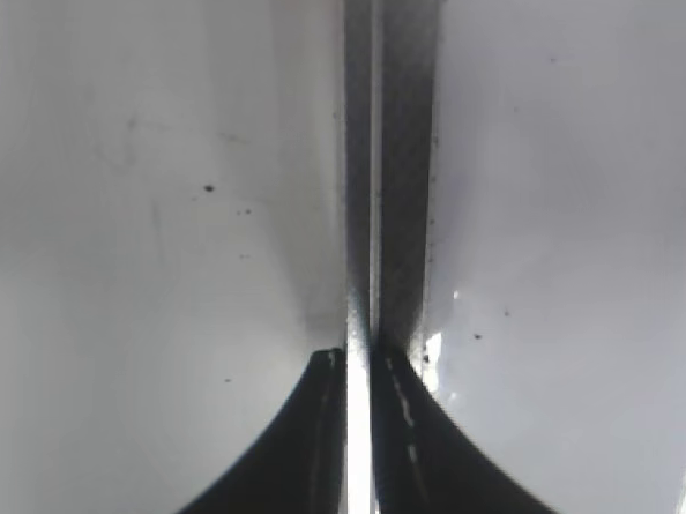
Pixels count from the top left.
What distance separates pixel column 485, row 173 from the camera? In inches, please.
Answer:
4.7in
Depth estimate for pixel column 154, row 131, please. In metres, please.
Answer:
0.118m
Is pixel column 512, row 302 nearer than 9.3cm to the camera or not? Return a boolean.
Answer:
False
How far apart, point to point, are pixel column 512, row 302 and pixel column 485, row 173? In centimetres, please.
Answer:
3.1cm
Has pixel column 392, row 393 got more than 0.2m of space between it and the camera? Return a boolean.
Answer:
False
